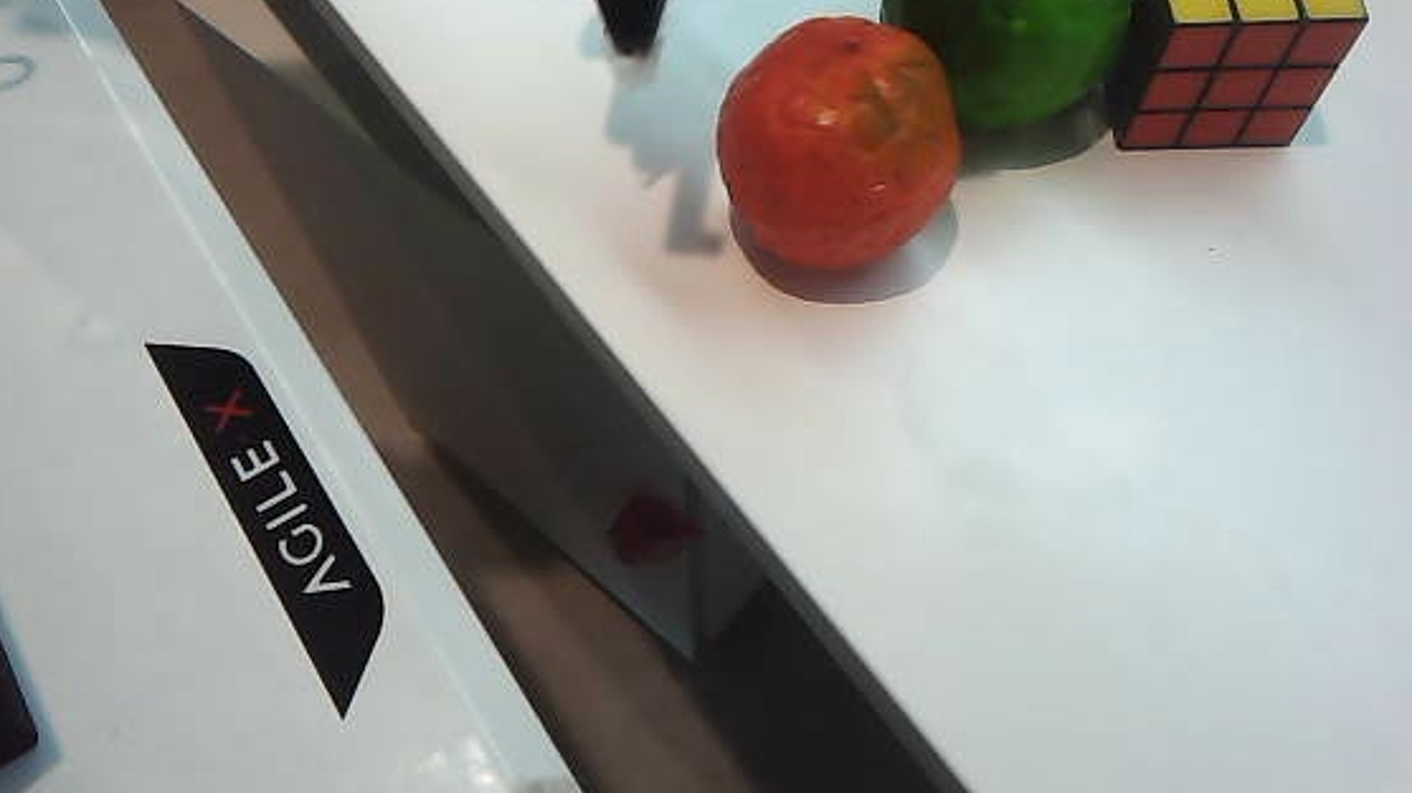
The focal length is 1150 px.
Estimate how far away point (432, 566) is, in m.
0.356
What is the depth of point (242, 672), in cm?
33.5
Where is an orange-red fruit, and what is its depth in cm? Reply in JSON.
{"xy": [840, 140], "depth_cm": 32.7}
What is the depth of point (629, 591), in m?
1.005
